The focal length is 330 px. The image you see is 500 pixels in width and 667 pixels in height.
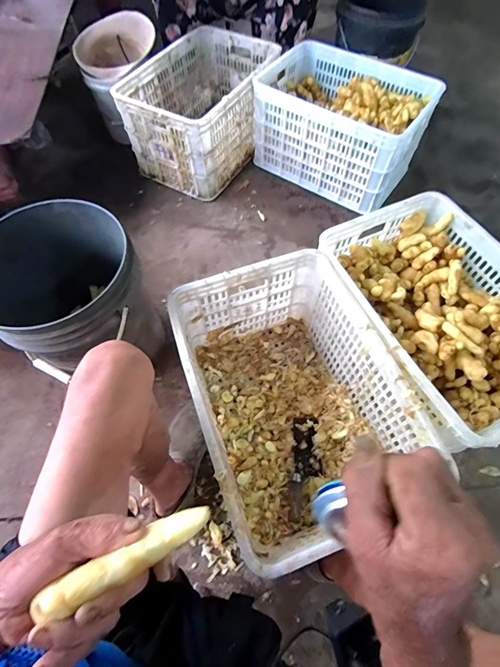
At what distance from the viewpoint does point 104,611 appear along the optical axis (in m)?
0.25

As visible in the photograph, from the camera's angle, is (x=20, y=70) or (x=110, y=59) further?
(x=110, y=59)

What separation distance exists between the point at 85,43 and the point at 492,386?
167.7 centimetres

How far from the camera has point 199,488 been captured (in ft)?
2.52

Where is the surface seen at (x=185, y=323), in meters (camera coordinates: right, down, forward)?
(-0.147, -0.023, 0.760)

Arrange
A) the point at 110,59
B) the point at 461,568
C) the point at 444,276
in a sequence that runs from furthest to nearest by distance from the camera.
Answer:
the point at 110,59 → the point at 444,276 → the point at 461,568

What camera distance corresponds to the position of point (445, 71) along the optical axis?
1.74 metres

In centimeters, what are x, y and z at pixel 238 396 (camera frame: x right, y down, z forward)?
(-3.0, 16.1, 85.7)

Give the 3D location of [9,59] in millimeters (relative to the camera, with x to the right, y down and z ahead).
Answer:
(-813, -926, 1133)

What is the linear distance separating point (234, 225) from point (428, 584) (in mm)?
1127

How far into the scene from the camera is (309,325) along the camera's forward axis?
0.91 m

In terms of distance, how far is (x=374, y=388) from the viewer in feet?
2.26

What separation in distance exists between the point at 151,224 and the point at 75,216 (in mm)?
460

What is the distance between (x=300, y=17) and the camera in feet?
3.81

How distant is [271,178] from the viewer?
4.216 feet

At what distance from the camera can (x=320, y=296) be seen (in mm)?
802

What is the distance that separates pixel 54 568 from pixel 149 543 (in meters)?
0.07

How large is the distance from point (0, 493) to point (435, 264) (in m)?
1.20

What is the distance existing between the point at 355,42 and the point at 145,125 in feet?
2.80

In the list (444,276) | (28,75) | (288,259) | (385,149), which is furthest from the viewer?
(28,75)

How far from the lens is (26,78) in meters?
1.08

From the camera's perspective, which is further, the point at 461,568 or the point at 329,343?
the point at 329,343
